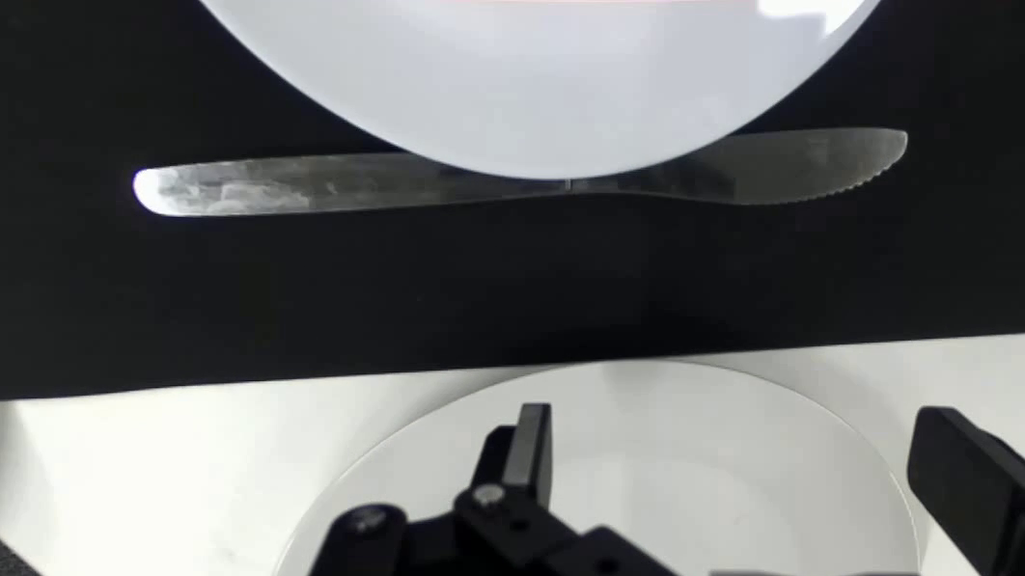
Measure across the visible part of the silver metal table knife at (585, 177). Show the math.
Actual size ≈ 21.6 cm
Edge pixels: (140, 200), (896, 161)
Apparent size = √((896 − 140)² + (200 − 161)²) = 757 px
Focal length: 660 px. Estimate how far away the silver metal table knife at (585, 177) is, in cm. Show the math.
Distance from the camera = focal length × actual size ÷ apparent size = 660 × 21.6 ÷ 757 = 18.8 cm
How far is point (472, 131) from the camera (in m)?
0.166
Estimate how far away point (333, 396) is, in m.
0.213
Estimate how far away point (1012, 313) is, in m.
0.235
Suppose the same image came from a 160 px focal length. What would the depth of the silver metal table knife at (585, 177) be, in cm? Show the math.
Distance from the camera = focal length × actual size ÷ apparent size = 160 × 21.6 ÷ 757 = 4.6 cm
